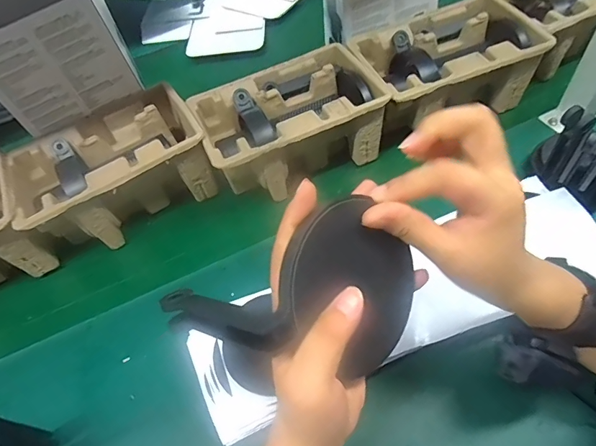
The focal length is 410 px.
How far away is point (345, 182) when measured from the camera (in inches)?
22.31

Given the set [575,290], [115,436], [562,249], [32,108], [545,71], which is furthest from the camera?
[545,71]

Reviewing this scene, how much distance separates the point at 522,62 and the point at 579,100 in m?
0.107

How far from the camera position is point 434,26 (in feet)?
1.892

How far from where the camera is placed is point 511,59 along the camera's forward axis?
1.649ft

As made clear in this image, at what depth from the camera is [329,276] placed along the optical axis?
0.857 feet

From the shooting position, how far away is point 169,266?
595 mm

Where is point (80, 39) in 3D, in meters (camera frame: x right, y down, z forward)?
(-0.255, -0.215, 0.483)

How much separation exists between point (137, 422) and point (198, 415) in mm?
60

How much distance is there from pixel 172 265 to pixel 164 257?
1.6 cm

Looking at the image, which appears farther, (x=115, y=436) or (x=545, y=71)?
(x=545, y=71)

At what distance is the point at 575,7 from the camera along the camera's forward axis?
1.824ft

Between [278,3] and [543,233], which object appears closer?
[543,233]

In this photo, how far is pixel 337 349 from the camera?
19.6 centimetres

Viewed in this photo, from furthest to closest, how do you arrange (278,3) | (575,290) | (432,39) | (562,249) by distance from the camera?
(278,3) > (432,39) > (562,249) > (575,290)

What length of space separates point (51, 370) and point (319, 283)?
1.172ft

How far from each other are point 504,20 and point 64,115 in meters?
0.587

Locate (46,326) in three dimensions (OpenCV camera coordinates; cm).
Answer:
(-32.8, 13.6, 53.6)

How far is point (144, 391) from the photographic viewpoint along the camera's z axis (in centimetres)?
42.3

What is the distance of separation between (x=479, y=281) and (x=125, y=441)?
357 mm

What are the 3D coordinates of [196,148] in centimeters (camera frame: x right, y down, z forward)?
(-12.1, -8.9, 48.9)

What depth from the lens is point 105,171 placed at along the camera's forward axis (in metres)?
0.465

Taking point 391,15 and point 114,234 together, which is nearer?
point 114,234
